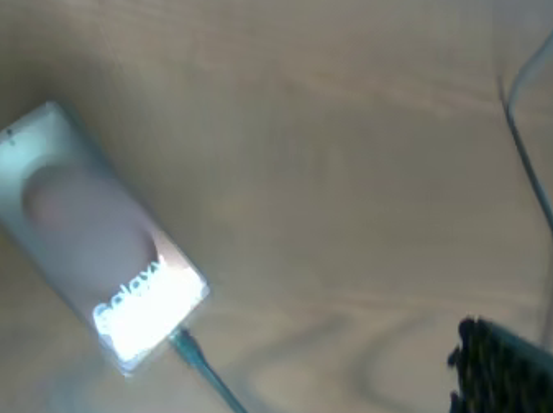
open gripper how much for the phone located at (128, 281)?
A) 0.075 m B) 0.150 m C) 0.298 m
A
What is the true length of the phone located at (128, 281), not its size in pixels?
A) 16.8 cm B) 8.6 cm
A
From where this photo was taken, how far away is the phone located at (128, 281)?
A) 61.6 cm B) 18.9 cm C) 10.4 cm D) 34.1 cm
D
